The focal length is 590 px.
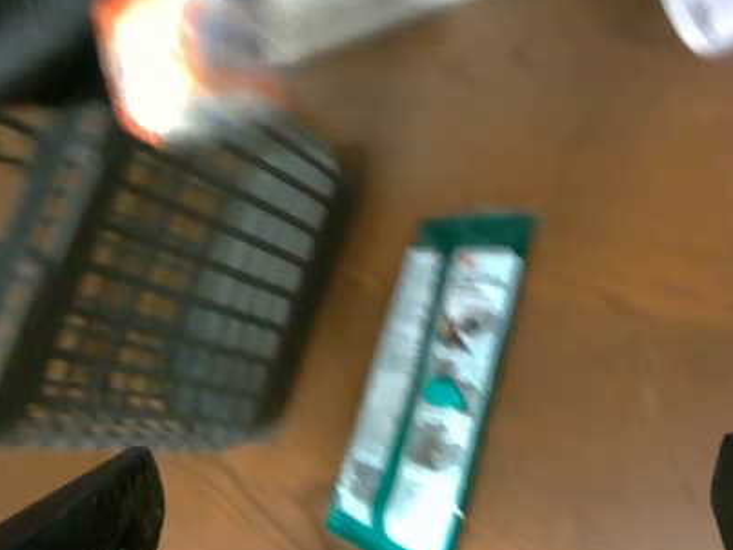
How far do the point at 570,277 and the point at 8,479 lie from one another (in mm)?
847

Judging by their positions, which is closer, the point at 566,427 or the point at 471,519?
the point at 566,427

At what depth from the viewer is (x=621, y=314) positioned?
0.392 meters

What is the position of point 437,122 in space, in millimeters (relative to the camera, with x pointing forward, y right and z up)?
(623, 77, 161)

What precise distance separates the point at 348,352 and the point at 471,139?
24.5cm

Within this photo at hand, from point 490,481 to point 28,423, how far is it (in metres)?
0.357

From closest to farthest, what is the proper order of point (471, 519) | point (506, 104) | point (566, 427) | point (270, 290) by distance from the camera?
point (566, 427) < point (471, 519) < point (506, 104) < point (270, 290)

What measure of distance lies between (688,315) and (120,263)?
43.3cm

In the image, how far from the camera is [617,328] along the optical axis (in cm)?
39.0

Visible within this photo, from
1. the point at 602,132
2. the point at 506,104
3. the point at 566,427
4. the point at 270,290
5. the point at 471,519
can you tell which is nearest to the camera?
the point at 566,427

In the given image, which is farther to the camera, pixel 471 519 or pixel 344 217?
pixel 344 217

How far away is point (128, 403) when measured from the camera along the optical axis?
52.6 centimetres

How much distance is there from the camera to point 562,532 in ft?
1.223

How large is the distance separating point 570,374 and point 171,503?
566 millimetres

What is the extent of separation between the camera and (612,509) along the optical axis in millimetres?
354

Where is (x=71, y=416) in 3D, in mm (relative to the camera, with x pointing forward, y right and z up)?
(498, -235, -113)

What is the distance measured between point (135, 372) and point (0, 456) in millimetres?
499

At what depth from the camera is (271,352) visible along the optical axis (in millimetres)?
622

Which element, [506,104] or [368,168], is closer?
[506,104]

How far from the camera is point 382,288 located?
0.596m

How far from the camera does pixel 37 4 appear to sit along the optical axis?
0.161 metres

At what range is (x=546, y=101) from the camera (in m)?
0.513

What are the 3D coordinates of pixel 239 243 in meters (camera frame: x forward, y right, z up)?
(0.578, -0.119, 0.030)
